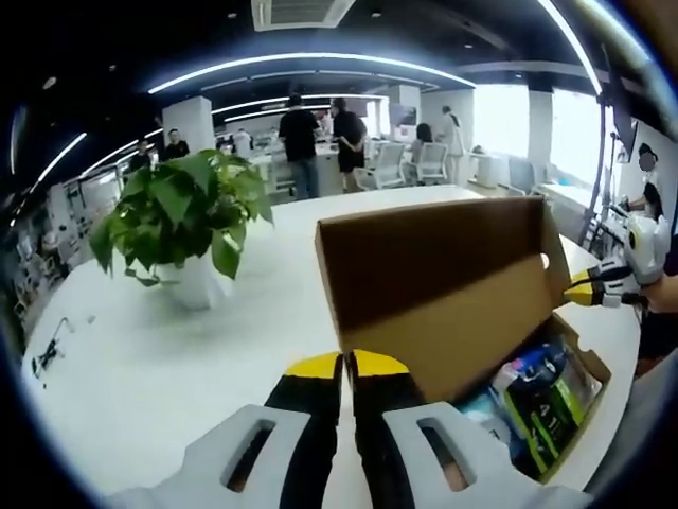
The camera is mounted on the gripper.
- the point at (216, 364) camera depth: 27 cm
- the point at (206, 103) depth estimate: 362 cm
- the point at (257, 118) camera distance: 510 cm
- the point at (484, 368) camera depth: 17 cm
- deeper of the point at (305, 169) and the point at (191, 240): The point at (305, 169)
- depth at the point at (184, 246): 28 cm
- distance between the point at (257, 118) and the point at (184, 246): 653 cm
